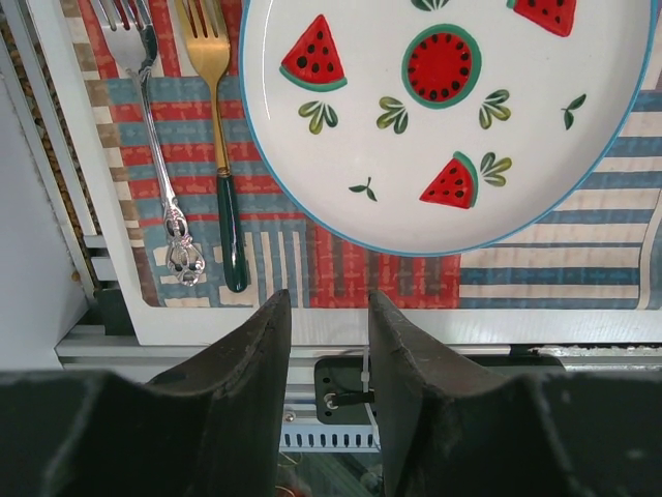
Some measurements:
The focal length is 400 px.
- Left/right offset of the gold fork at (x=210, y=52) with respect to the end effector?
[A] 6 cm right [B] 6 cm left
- B
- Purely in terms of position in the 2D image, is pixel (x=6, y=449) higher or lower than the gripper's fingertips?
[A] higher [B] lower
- B
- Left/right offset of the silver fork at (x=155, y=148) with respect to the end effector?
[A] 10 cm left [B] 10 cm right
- A
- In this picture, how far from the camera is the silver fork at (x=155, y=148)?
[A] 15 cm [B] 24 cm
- B
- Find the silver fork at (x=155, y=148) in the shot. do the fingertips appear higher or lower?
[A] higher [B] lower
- B
